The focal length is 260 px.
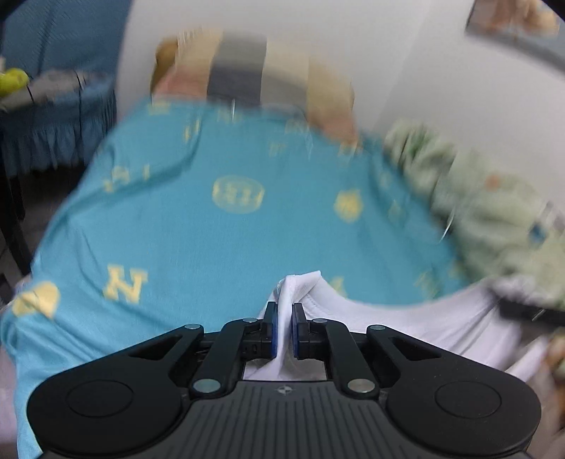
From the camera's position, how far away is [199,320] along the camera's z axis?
0.695 ft

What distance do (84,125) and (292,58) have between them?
0.737 meters

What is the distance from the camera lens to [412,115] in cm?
106.7

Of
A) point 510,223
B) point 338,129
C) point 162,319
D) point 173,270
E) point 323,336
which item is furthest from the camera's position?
point 338,129

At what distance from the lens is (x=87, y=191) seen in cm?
27.0

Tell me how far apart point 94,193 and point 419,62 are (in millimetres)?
1436

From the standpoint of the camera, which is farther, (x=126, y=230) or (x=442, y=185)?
(x=442, y=185)

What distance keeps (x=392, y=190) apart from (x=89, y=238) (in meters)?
0.668

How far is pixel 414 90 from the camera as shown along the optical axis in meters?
1.029

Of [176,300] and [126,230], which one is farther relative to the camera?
[126,230]

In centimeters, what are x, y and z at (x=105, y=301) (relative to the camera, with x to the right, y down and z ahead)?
(-15.3, 4.7, 18.3)

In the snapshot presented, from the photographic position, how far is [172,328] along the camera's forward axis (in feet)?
0.632

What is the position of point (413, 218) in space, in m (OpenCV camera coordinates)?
(0.307, -0.066, 0.575)

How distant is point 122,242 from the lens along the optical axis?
9.47 inches

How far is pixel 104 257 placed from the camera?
219 millimetres

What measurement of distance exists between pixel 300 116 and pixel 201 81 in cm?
33.4

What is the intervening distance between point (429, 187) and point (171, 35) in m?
1.083

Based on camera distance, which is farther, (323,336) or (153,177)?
(153,177)

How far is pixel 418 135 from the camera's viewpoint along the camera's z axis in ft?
2.516

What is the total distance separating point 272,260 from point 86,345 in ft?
0.698

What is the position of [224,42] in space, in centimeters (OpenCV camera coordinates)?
(-20.6, -68.9, 68.0)

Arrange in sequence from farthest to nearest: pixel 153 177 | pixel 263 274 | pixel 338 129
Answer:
pixel 338 129, pixel 153 177, pixel 263 274

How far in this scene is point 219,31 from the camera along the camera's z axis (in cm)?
75.1
